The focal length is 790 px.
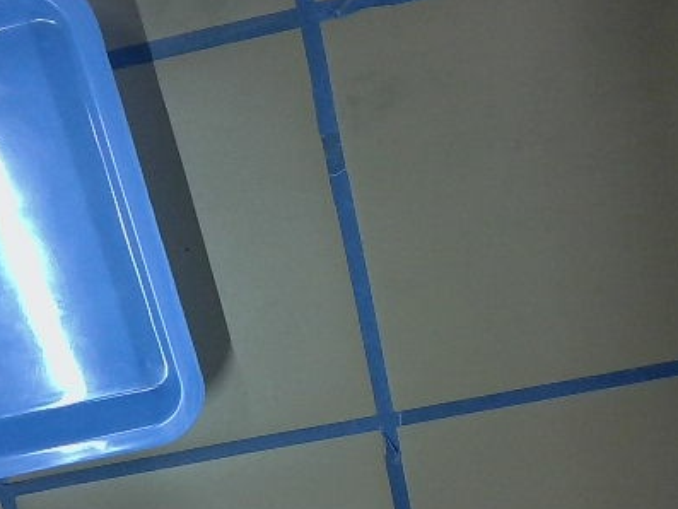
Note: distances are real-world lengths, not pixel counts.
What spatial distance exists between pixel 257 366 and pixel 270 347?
0.015 m

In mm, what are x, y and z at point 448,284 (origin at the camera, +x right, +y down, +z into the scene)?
(63, 17, 461)

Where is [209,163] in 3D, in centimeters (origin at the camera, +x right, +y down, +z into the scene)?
(-7.1, -5.0, 43.5)

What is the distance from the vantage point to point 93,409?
1.536ft

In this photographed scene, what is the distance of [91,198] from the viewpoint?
437mm

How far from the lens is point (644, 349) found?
0.477 meters

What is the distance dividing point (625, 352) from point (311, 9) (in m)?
0.268

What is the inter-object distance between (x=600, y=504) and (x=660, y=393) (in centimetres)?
8.3

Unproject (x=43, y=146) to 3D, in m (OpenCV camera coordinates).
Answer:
(-0.161, -0.059, 0.428)

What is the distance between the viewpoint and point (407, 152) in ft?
1.435

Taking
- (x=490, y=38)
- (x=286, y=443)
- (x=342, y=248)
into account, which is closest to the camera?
(x=490, y=38)

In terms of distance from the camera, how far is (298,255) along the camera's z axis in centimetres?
45.2

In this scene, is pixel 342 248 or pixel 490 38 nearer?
pixel 490 38

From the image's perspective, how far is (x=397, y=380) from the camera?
0.478m

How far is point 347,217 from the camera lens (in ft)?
1.466

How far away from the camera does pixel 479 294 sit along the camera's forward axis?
463 mm

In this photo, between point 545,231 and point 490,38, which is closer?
point 490,38

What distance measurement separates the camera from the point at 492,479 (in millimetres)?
501

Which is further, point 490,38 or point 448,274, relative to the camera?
point 448,274

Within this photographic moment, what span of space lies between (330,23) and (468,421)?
24.8cm

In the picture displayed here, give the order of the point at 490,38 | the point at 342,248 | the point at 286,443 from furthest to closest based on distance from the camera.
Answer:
the point at 286,443 → the point at 342,248 → the point at 490,38

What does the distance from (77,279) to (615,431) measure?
1.101ft

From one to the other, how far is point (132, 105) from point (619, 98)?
26.0cm
